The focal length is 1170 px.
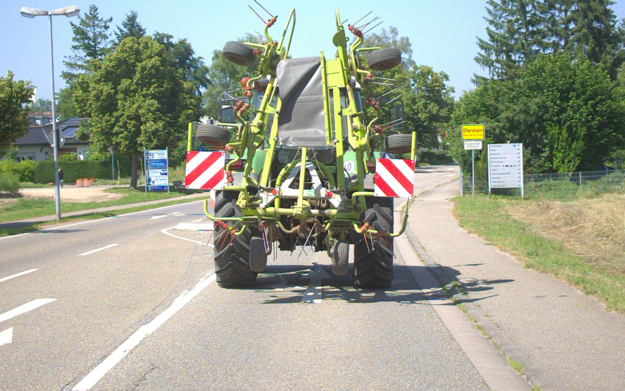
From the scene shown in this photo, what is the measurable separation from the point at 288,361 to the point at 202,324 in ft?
8.12

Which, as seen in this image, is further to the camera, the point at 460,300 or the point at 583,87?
the point at 583,87

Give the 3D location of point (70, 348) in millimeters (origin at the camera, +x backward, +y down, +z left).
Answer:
(-10180, 1320, 2112)

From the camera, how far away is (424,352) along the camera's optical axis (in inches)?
401

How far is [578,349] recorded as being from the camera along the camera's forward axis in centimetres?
992

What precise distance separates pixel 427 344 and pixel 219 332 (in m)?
2.11

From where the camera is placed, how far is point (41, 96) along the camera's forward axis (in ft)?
115

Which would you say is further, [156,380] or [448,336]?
[448,336]

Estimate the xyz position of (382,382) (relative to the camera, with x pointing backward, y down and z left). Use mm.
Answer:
(-8618, 1369, -516)

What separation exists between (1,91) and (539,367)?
2767 cm

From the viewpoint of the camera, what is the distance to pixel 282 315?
12.5m

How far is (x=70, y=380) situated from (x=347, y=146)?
5436 millimetres

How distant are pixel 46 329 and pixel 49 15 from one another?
81.8 ft

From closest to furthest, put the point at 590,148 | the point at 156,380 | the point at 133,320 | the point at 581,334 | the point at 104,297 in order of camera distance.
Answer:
the point at 156,380
the point at 581,334
the point at 133,320
the point at 104,297
the point at 590,148

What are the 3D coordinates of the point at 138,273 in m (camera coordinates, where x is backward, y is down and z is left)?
(-17.52, 1.17, 2.61)

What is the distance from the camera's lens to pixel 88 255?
20.9m

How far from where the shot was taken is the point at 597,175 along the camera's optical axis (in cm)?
5455

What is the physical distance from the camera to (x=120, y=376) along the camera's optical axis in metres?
8.80

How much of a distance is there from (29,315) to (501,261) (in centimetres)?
876

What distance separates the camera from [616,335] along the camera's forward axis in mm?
10496

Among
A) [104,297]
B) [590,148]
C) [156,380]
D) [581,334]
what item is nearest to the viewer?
[156,380]

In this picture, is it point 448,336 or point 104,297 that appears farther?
point 104,297

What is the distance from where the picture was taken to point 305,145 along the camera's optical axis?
488 inches
